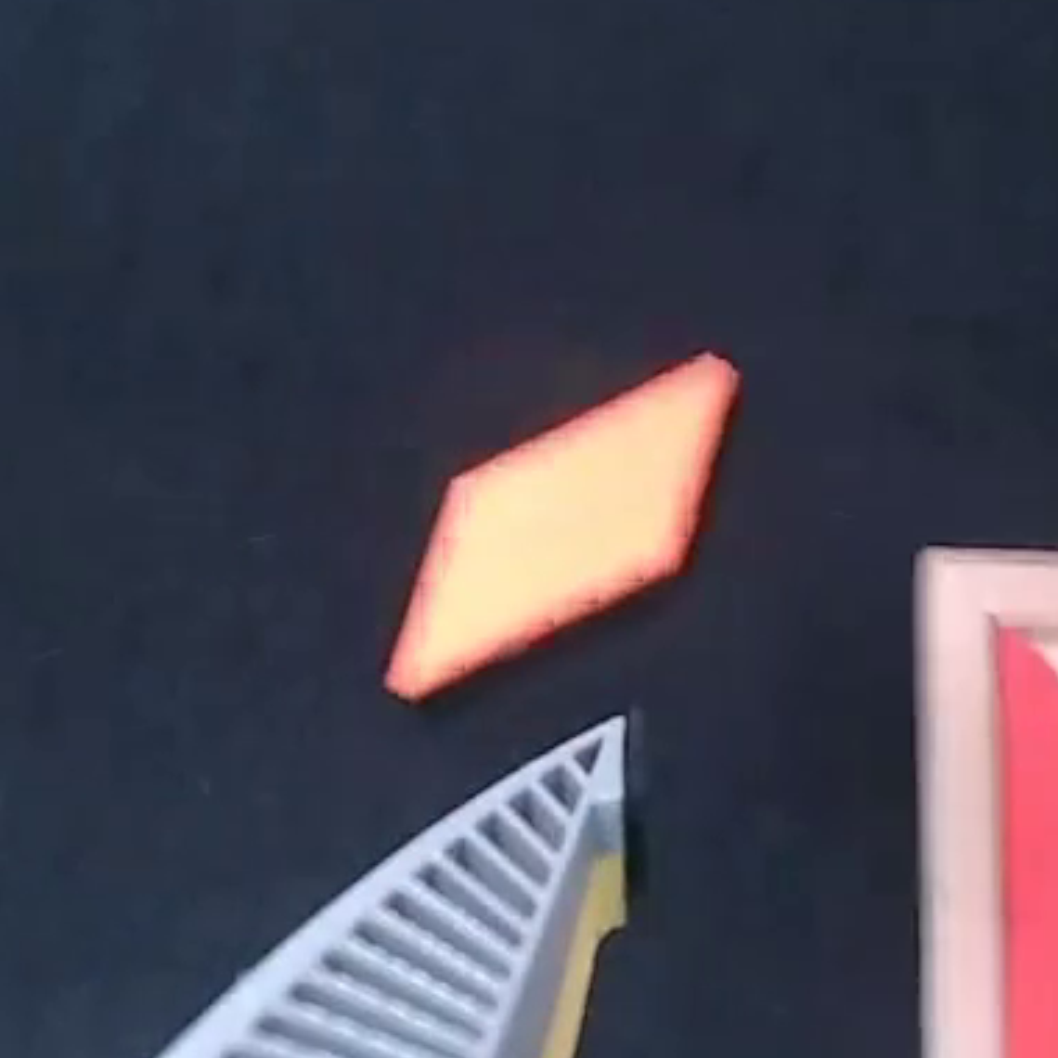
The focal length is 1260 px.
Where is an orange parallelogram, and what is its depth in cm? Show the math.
Position in the image: (574, 519)
Opposite edges: (519, 445), (600, 607)
Apparent size = √((600 - 519)² + (607 - 445)²) = 181 px
Real size ≈ 3.1 cm
Depth = focal length × real size / apparent size = 1260 × 3.1 / 181 = 21.6 cm
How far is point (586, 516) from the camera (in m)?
0.210
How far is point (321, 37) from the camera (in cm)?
22.2
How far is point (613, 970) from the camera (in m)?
0.200
